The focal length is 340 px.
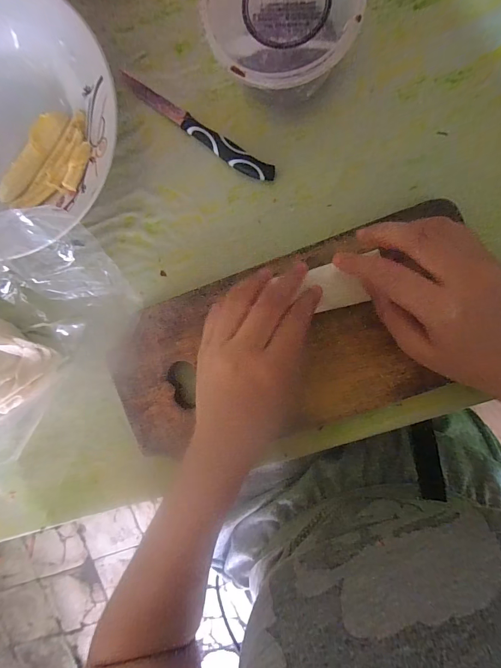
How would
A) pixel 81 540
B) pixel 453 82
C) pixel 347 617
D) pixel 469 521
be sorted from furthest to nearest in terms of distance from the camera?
pixel 81 540 → pixel 453 82 → pixel 469 521 → pixel 347 617

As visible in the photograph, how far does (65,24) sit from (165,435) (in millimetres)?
323

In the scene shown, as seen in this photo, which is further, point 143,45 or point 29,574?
point 29,574

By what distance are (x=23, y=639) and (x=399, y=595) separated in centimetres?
170.9

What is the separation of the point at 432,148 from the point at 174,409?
29.4cm

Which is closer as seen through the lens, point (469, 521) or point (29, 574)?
point (469, 521)

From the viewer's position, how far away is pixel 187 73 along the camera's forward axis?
281 millimetres

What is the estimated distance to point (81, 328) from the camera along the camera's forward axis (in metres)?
0.29

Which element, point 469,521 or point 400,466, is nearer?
point 469,521

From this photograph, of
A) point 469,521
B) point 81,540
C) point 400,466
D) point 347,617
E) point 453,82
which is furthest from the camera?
point 81,540

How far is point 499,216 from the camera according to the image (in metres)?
0.26

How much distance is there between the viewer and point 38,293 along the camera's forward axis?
0.27 metres

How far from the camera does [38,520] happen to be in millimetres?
317

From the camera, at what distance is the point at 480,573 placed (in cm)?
19.6

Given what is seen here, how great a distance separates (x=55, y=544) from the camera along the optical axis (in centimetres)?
119.4

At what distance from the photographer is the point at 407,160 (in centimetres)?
26.9

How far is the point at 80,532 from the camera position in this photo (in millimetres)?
1186

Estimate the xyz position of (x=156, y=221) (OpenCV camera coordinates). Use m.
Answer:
(-0.081, -0.096, 0.291)

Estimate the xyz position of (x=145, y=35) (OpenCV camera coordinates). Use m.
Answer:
(-0.088, -0.248, 0.283)

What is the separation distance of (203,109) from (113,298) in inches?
6.84

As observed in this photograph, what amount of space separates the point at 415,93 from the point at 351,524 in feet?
1.23

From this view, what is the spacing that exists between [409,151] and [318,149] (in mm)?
71

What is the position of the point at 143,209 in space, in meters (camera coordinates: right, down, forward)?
(-0.092, -0.107, 0.291)
